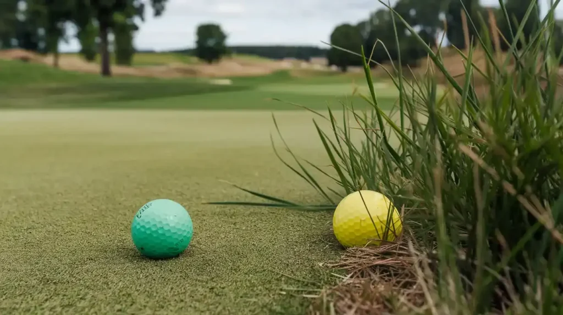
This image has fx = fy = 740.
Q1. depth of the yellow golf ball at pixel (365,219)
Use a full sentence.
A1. The z-distance from the camera to the yellow golf ball at pixel (365,219) is 49.0 centimeters.

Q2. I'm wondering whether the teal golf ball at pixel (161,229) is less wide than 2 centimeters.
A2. no

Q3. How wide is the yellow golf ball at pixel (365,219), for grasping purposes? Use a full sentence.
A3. The yellow golf ball at pixel (365,219) measures 4.5 centimeters across.

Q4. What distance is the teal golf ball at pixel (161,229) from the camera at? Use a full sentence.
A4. The estimated depth of the teal golf ball at pixel (161,229) from the camera is 49.0 centimeters.

